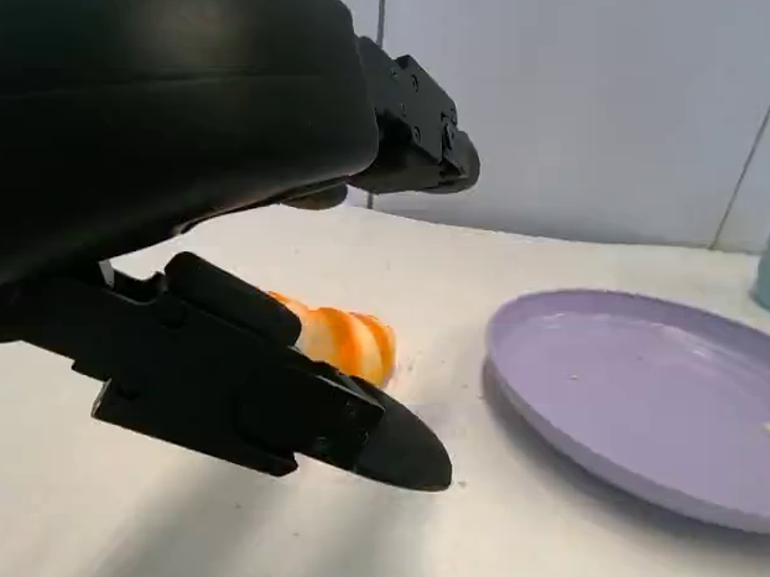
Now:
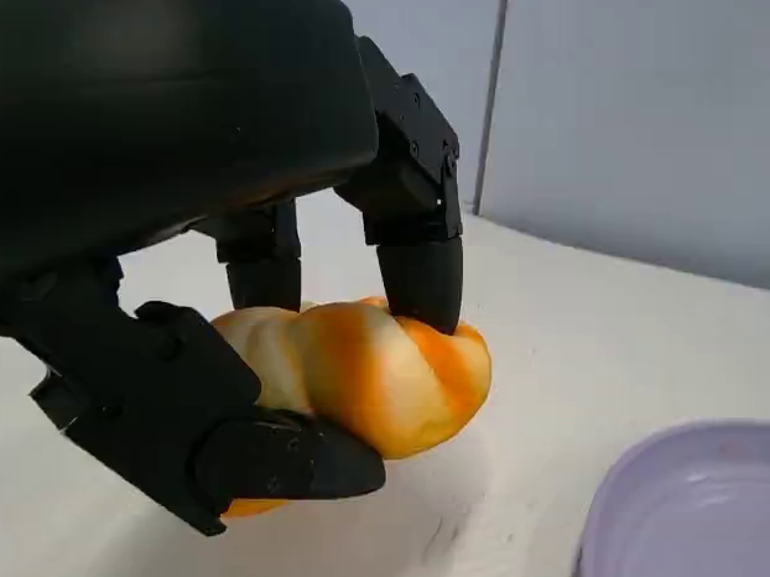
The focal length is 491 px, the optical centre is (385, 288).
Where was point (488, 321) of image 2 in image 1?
[400, 270]
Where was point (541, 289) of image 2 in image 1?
[431, 249]
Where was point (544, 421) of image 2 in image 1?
[452, 316]
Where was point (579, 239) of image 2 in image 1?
[451, 218]
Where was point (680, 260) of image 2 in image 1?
[521, 225]
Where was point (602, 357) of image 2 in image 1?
[481, 282]
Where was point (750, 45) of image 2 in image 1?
[541, 75]
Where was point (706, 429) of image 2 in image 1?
[547, 291]
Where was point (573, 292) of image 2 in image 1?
[454, 249]
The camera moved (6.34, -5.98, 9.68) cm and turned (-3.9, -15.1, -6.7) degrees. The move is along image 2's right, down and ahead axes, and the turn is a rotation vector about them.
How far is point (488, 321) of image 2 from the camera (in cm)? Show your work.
Match in image 1: (400, 270)
Lens distortion: small
Without the rotation = (400, 270) rotated by (3.9, 15.1, 6.7) degrees = (538, 245)
Shift in y = 245 - 321 = -76 px
Pixels from centre = 245 - 288 = -43 px
Depth = (focal length * move down - pixels from centre * move ahead) / shift = (491 * (-5.98) - (-43) * 9.68) / (-76) = (-2936.18 - (-416.24)) / (-76) = -2519.94 / (-76) = 33.2 cm
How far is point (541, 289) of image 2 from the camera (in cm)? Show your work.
Match in image 1: (431, 249)
Lens distortion: small
Without the rotation = (431, 249) rotated by (3.9, 15.1, 6.7) degrees = (576, 225)
Shift in y = 225 - 289 = -64 px
Pixels from centre = 225 - 288 = -63 px
Depth = (focal length * move down - pixels from centre * move ahead) / shift = (491 * (-5.98) - (-63) * 9.68) / (-64) = (-2936.18 - (-609.84)) / (-64) = -2326.34 / (-64) = 36.3 cm
